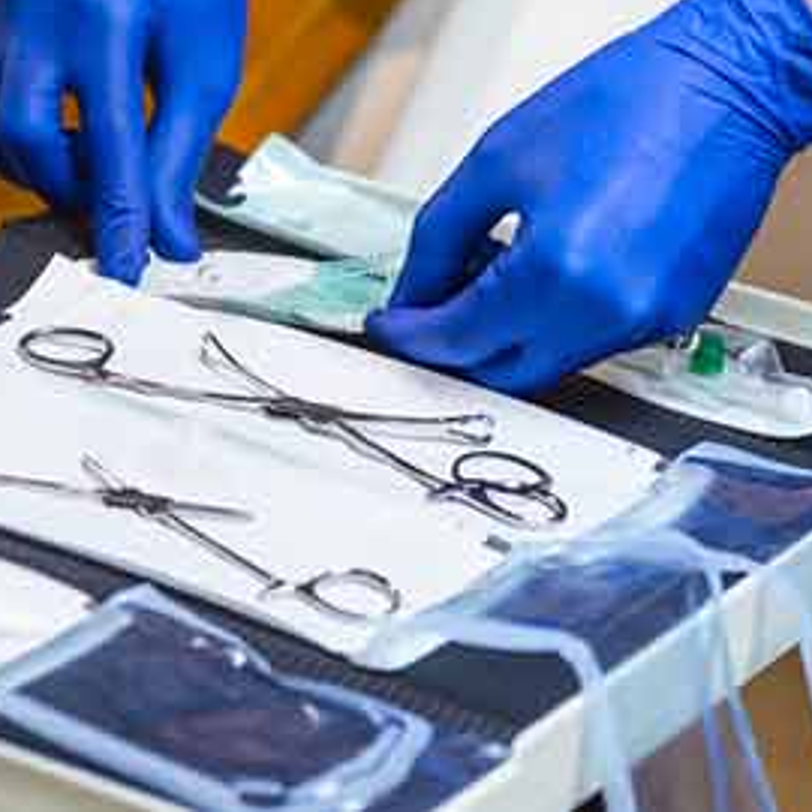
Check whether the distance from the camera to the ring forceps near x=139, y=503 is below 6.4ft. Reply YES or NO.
YES.
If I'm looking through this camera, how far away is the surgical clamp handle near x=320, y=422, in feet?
Roughly 4.9ft.
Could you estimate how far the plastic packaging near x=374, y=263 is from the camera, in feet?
Roughly 5.3ft.
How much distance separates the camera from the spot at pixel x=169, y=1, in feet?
Roughly 5.6ft.
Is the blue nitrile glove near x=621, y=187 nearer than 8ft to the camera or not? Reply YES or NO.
YES.
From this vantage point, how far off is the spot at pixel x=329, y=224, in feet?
Roughly 5.5ft.
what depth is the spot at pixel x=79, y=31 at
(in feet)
Roughly 5.5ft.
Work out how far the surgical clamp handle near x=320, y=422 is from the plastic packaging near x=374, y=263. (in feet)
Roughly 0.5ft.
